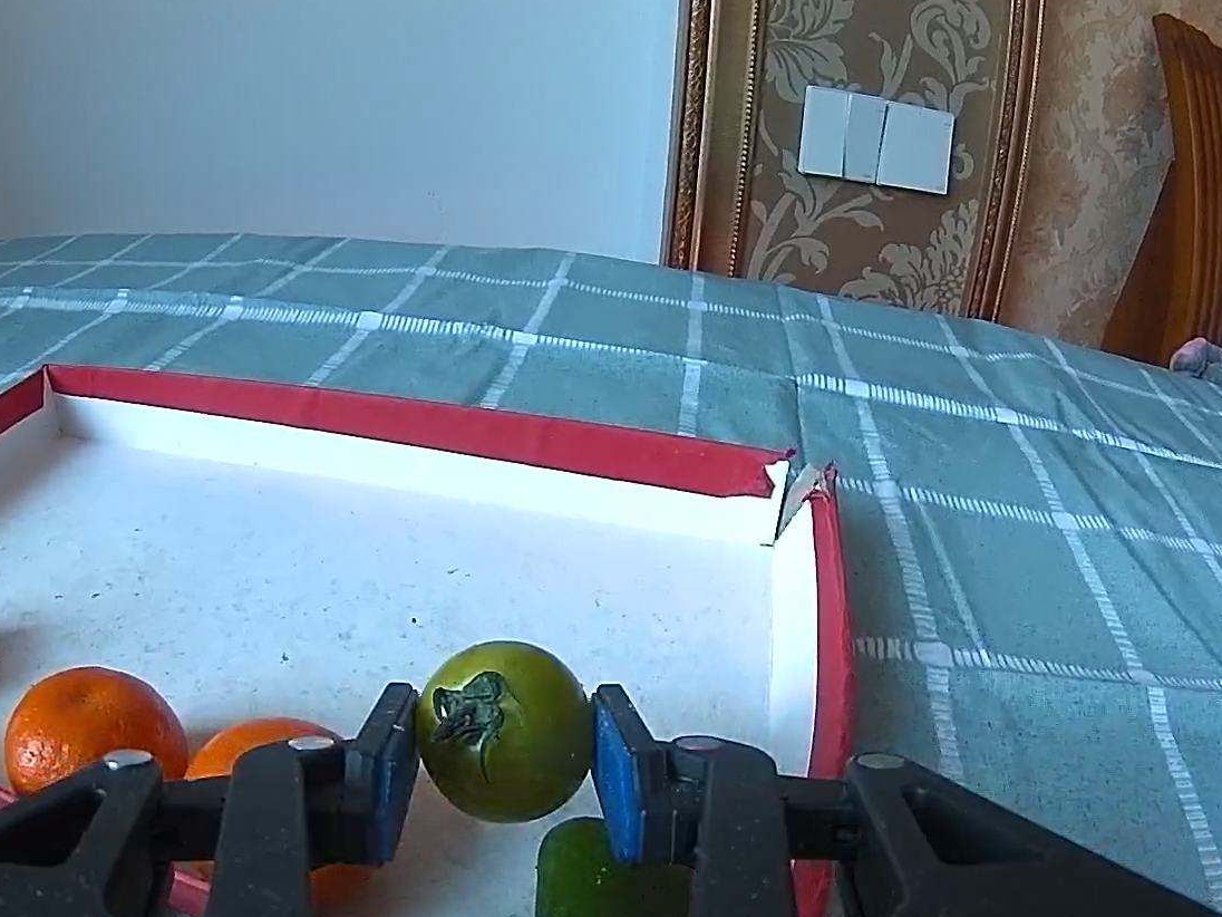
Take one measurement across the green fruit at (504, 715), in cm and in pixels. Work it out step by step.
Actual size ≈ 2.9 cm
Edge pixels: (504, 642), (504, 821)
Size in pixels = 821 - 642 = 179 px
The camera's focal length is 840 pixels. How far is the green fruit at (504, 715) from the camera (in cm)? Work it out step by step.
Distance from the camera = focal length · actual size / size in pixels = 840 · 2.9 / 179 = 13.6 cm
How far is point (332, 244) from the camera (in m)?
0.609
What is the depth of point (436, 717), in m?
0.129
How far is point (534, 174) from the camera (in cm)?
78.9
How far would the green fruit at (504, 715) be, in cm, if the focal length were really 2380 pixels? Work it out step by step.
Distance from the camera = focal length · actual size / size in pixels = 2380 · 2.9 / 179 = 38.6 cm
